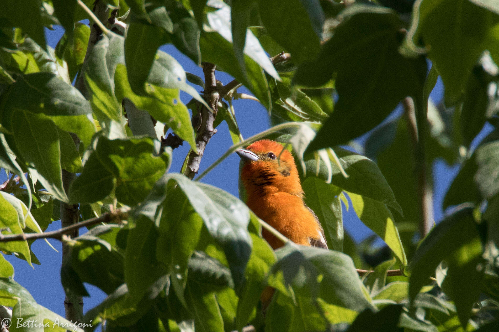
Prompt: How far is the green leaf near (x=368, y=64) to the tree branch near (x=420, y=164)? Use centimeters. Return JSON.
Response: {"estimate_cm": 9.7}

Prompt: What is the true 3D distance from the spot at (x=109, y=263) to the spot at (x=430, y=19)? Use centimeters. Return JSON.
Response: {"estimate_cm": 35.8}

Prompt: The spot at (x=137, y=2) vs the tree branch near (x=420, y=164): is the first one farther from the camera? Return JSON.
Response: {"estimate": true}

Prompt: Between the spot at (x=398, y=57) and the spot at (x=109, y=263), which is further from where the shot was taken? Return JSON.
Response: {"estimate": "spot at (x=109, y=263)"}

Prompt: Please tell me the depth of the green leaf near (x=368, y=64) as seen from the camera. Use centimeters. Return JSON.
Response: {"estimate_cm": 54.2}

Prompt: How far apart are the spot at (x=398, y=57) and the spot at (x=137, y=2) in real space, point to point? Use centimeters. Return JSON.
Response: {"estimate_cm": 21.7}

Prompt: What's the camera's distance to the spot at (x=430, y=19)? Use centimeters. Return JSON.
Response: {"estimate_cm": 52.6}

